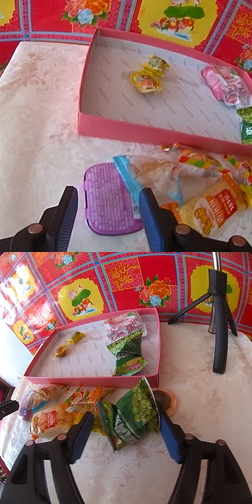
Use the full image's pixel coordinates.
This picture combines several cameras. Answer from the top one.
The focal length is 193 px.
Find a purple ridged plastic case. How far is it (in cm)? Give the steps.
Location: (108, 204)
Opposite edges: (84, 211), (128, 192)
Span in the image = √((128 − 84)² + (211 − 192)²) = 48 px
Real span ≈ 3.7 cm
Distance from the camera = focal length × real span / span in the image = 193 × 3.7 / 48 = 14.9 cm
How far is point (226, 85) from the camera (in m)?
0.23
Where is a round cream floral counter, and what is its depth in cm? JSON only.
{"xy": [26, 148], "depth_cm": 16.8}
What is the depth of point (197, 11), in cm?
20.7
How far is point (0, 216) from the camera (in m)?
0.13
